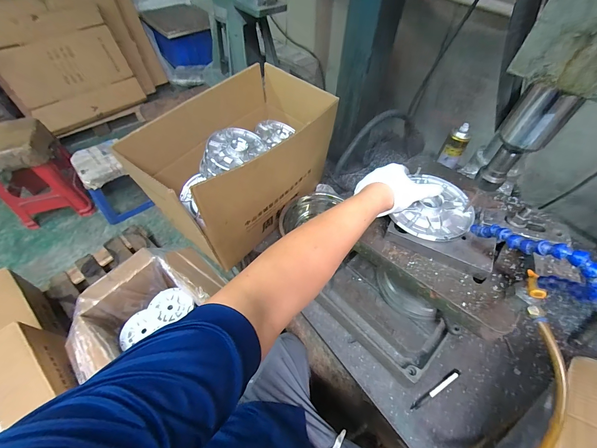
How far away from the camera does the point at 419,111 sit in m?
1.169

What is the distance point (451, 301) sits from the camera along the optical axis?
389mm

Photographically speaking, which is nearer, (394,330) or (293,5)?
(394,330)

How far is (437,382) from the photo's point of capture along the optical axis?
1.981ft

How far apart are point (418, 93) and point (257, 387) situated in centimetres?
118.5

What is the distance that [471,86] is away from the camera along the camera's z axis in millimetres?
1050

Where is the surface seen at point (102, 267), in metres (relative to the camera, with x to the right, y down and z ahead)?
(-0.965, 0.214, 1.367)

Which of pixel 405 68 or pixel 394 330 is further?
pixel 405 68

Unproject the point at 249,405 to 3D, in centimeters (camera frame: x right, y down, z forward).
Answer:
(-8.9, 33.2, 50.9)

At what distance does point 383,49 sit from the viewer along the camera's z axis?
0.725 metres

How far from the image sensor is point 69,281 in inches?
50.56

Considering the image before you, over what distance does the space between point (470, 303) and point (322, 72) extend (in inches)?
58.36

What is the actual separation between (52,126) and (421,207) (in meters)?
2.030

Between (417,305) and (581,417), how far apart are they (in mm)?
280

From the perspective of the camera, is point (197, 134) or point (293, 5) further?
point (293, 5)

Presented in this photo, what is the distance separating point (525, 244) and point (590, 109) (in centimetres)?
94.1

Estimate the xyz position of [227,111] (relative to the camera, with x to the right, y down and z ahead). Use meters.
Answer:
(-0.200, -0.319, 0.786)

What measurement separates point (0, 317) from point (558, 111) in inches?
62.69

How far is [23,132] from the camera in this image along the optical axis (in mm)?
1297

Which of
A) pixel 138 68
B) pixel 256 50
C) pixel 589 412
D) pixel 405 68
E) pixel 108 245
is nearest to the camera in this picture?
pixel 589 412

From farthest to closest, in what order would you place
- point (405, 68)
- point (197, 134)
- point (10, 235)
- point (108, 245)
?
point (10, 235) → point (108, 245) → point (405, 68) → point (197, 134)

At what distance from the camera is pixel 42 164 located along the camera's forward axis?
134.8cm

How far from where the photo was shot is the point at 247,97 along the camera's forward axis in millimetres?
795
